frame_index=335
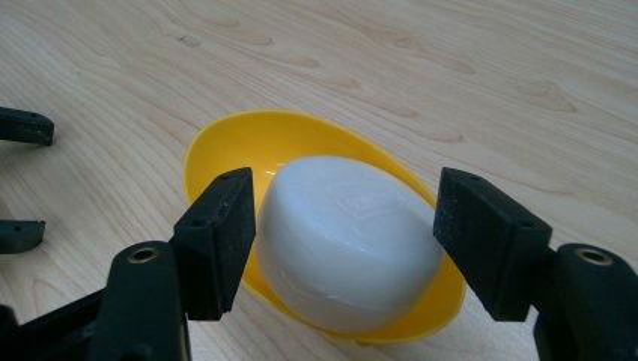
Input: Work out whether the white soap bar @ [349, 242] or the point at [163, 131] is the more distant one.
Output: The point at [163, 131]
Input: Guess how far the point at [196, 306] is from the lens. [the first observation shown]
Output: Approximately 2.9 inches
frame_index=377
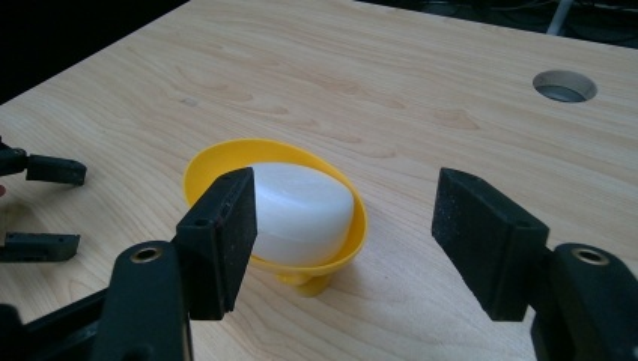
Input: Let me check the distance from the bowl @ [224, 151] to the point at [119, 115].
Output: Approximately 8.4 inches
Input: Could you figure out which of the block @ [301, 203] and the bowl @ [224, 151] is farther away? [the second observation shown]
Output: The bowl
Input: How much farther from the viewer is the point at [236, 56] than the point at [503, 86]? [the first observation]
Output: Approximately 1.5 inches
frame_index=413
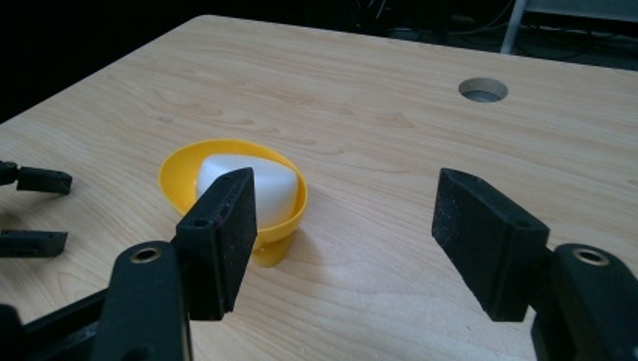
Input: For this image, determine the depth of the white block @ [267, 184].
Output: Approximately 7.8 inches
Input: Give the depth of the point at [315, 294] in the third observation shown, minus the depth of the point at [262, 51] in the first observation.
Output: -1.5 inches
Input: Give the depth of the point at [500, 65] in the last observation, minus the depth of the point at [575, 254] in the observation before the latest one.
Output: 12.5 inches
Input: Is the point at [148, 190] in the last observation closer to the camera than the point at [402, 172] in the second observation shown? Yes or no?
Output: No
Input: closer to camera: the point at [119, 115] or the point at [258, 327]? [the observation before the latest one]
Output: The point at [258, 327]
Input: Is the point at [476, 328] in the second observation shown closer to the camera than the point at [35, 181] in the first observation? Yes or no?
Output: Yes
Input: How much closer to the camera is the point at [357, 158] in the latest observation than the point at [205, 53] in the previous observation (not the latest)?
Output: 4.5 inches
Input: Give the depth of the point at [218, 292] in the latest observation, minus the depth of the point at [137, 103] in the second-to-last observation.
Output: -11.7 inches
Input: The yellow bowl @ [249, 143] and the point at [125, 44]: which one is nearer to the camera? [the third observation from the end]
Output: The yellow bowl @ [249, 143]
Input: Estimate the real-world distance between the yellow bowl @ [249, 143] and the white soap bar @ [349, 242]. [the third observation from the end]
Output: Approximately 3.2 inches
